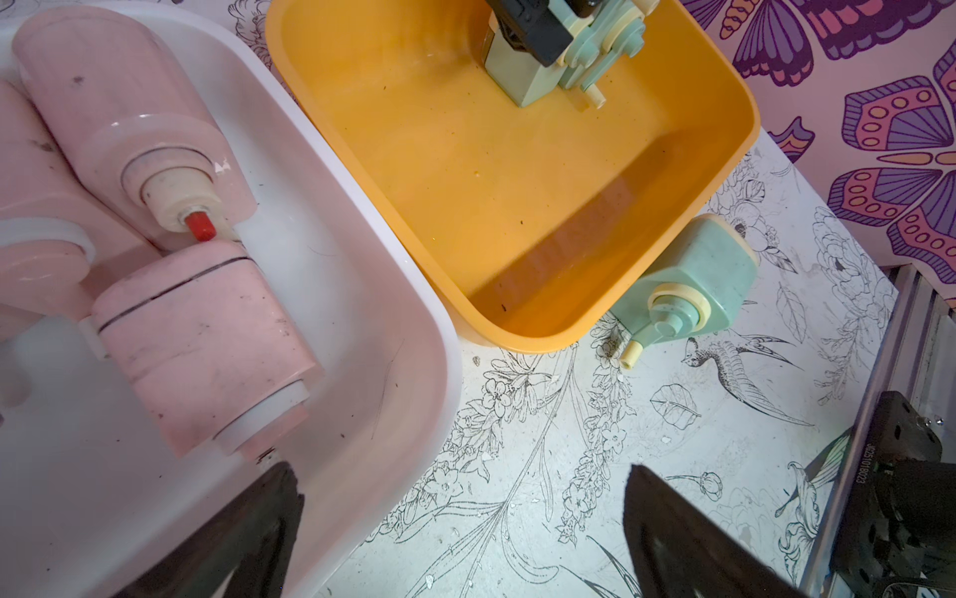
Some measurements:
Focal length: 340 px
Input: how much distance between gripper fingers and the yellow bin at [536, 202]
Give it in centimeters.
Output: Approx. 22.9 cm.
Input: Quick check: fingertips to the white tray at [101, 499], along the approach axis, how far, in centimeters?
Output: Approx. 3.7 cm.
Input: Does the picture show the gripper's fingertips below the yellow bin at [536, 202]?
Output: Yes.
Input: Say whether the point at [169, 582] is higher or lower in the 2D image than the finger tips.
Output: Lower.
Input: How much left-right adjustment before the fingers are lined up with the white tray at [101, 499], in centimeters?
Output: Left 17.0 cm.
